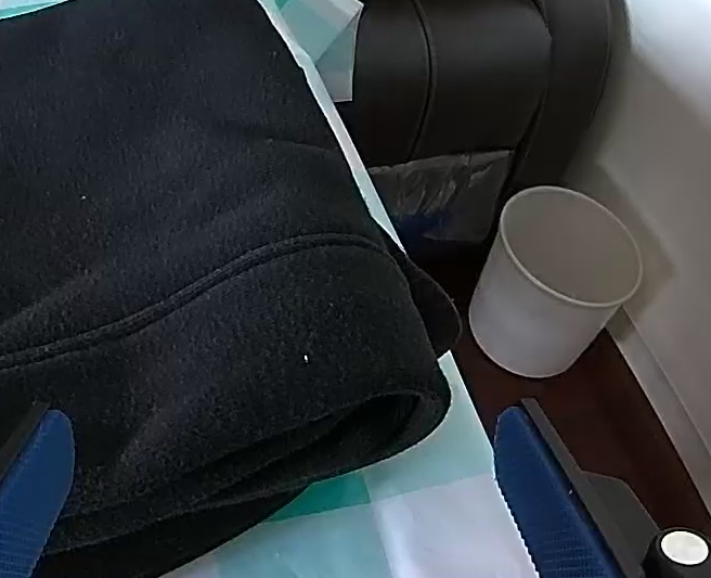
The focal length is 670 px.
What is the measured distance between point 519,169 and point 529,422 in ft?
2.761

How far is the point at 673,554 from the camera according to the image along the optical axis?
76mm

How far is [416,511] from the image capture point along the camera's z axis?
0.213 meters

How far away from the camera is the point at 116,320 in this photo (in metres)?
0.172

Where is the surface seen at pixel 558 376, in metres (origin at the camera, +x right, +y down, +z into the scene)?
(0.305, 0.133, 0.971)

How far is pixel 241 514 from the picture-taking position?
0.185 metres

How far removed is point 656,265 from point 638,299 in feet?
0.218

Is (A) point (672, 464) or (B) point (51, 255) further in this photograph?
(A) point (672, 464)

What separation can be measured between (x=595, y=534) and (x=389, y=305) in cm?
9.6

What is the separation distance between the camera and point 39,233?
7.52 inches

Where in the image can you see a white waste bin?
(554, 275)

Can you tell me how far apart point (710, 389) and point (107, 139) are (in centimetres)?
84.7

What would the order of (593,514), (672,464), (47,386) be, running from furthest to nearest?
(672,464) > (47,386) > (593,514)

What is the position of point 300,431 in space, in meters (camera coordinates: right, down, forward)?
(-0.013, 0.034, 0.159)

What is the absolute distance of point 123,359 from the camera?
0.165 meters

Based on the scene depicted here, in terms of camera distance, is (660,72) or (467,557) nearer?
(467,557)

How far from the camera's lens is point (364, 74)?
2.287 feet

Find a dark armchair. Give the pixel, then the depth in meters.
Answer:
[490, 65], 0.751 meters

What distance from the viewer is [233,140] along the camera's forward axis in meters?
0.208
